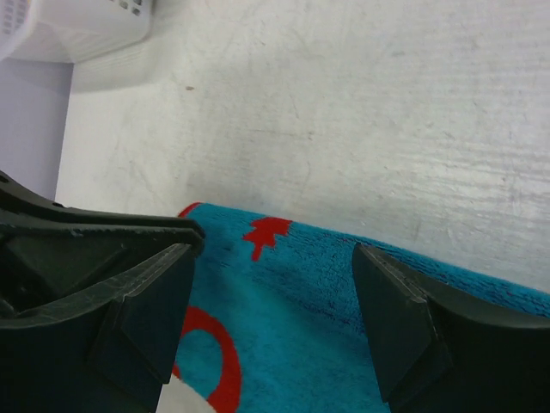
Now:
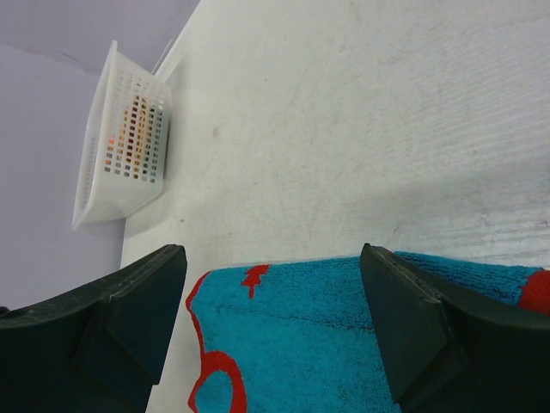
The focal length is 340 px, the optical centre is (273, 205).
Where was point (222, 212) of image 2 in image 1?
[290, 92]
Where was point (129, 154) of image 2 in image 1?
out of view
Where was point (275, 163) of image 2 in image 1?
[473, 19]
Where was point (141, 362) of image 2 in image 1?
on the gripper
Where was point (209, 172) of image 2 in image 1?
[262, 15]
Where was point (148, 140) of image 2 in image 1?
out of view
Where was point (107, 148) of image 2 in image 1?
out of view
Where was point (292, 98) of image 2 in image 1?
out of view
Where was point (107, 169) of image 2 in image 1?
out of view
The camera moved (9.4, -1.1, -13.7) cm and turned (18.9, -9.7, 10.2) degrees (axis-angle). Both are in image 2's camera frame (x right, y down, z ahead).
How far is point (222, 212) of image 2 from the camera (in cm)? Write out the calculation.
Match in image 1: (290, 92)
Lens distortion: small
With the camera's turn undone = (290, 92) rotated by (-18.9, 9.7, -10.2) degrees = (336, 201)
Parallax in x = 336 − 222 = 114 px
Pixels from centre = 336 − 273 = 63 px
Depth = (focal length × move right − pixels from centre × move ahead) ÷ parallax = (340 × 9.4 − 63 × (-13.7)) ÷ 114 = (3196 − (-863.1)) ÷ 114 = 4059.1 ÷ 114 = 35.6 cm
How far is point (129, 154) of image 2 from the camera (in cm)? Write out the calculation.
Match in image 1: out of view, so can't triangulate
Depth ≈ 50.5 cm
